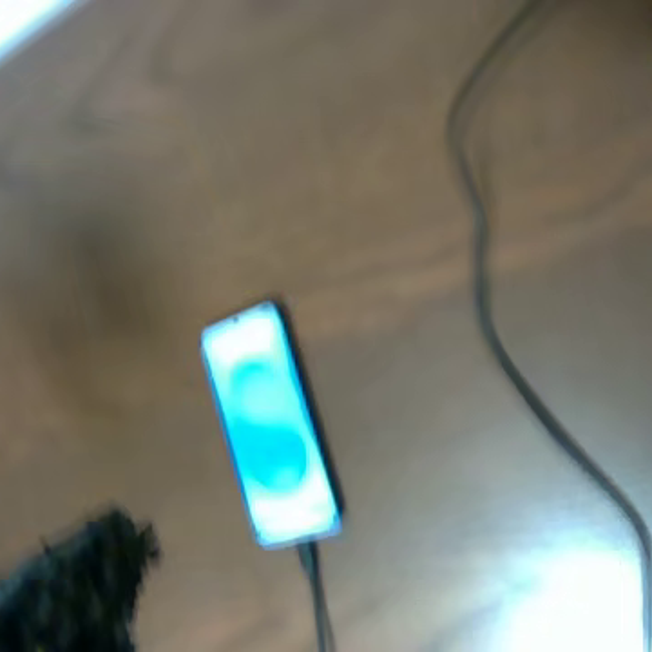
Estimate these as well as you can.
gripper pushed 300 millimeters where it points... still short of the phone @ (288, 482)? True or false? -> False.
With respect to the gripper, is the phone @ (288, 482) located on the left or on the right? -> left
